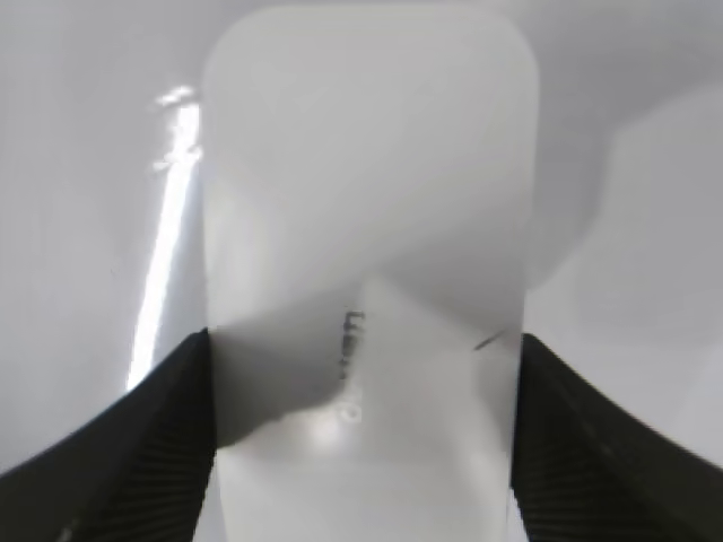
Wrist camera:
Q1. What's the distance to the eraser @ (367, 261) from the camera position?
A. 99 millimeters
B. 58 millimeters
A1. A. 99 millimeters

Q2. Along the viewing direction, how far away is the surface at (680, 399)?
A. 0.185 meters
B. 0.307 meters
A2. A. 0.185 meters

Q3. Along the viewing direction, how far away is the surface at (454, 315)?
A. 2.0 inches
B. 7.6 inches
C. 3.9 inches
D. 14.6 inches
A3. C. 3.9 inches

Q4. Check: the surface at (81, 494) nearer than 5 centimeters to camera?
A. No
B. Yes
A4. A. No

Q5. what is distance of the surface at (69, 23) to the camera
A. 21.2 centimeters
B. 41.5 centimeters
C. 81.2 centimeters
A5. A. 21.2 centimeters

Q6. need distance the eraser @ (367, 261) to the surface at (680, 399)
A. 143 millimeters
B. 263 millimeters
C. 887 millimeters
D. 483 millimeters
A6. A. 143 millimeters

